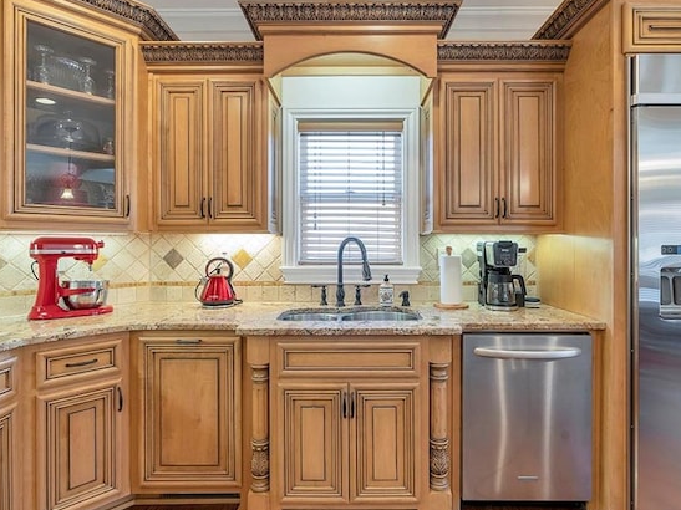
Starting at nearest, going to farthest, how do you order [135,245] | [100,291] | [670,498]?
[670,498]
[100,291]
[135,245]

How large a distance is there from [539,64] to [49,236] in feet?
9.54

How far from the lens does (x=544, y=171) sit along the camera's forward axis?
7.64 ft

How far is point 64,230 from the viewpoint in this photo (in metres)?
2.17

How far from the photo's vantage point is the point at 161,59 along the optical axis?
240 cm

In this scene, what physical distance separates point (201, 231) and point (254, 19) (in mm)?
1208

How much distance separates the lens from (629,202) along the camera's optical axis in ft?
5.99

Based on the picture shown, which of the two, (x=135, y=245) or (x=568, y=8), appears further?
(x=135, y=245)

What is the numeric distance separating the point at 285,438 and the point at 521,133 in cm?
206

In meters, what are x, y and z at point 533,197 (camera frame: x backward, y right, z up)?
(-2.34, 1.11, 0.33)

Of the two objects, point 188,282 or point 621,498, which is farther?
point 188,282

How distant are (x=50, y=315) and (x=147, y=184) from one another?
853 millimetres

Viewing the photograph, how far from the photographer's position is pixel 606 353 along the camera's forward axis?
6.30 feet

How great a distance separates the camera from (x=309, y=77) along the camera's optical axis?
2.74 metres

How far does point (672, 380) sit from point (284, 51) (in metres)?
2.48

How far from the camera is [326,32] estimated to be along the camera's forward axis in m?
2.22

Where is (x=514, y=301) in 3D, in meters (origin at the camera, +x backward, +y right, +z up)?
(-2.40, 1.03, -0.28)

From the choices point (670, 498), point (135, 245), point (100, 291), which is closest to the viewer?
point (670, 498)

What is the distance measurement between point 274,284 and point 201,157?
36.1 inches

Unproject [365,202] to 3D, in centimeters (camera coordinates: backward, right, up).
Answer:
(-280, 17, 36)

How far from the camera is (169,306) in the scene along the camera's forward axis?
2.58 meters

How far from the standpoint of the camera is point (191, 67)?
2425mm
